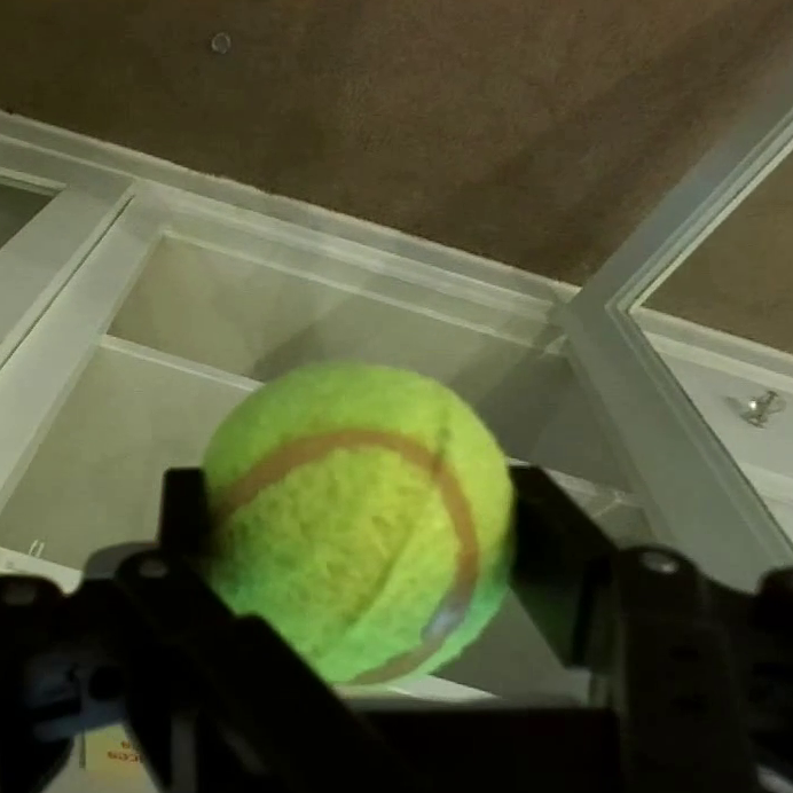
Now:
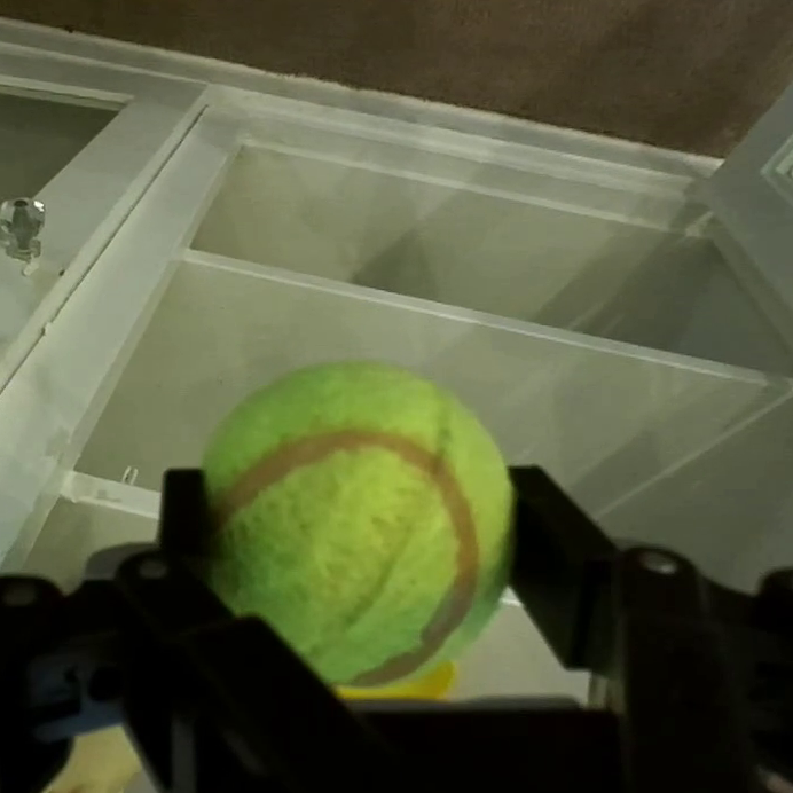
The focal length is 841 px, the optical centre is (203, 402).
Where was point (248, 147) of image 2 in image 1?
[168, 238]
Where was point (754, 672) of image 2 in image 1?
on the gripper
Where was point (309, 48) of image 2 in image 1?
[230, 154]
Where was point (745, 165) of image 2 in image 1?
[596, 296]
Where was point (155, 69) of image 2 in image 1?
[87, 157]
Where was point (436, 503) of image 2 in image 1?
moved
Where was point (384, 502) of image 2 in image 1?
moved
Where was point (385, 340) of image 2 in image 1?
hidden
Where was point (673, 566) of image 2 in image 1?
on the gripper
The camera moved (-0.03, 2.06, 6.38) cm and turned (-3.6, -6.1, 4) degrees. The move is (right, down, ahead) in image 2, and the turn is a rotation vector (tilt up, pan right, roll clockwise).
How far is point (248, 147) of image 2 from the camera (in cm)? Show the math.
In image 1: (168, 238)
Lens distortion: small
With the camera's turn undone = (168, 238) rotated by (3.6, 6.1, -4) degrees = (244, 182)
Disparity in y = 182 − 147 = 35 px
Pixels from centre = 182 − 402 = -220 px
Depth = (focal length × move down − pixels from centre × move ahead) / disparity = (841 × 2.06 − (-220) × 6.38) / 35 = (1732.46 − (-1403.6)) / 35 = 3136.06 / 35 = 89.6 cm
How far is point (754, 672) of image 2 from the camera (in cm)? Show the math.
In image 1: it moves with the camera, so can't triangulate
Depth ≈ 11.4 cm
